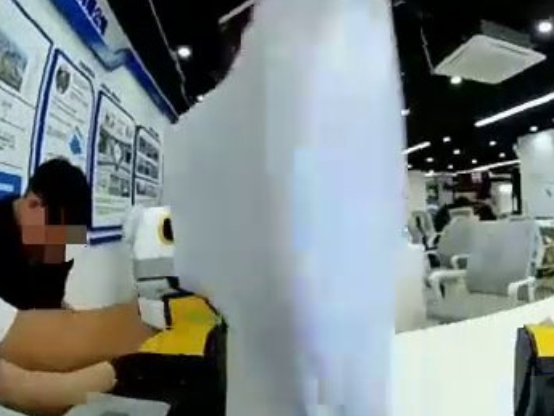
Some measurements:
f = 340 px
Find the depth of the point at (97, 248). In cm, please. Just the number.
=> 246.9
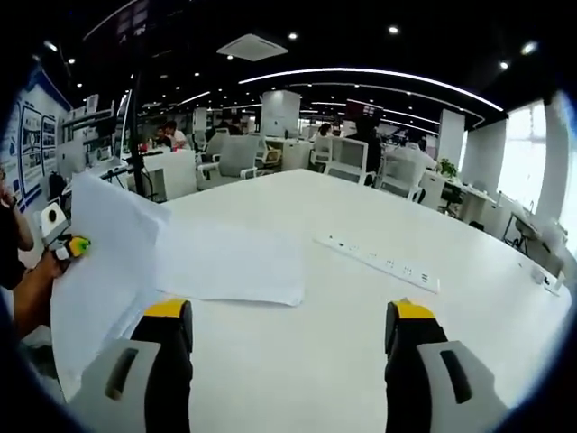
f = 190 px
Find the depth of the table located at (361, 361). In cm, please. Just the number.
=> 16.6
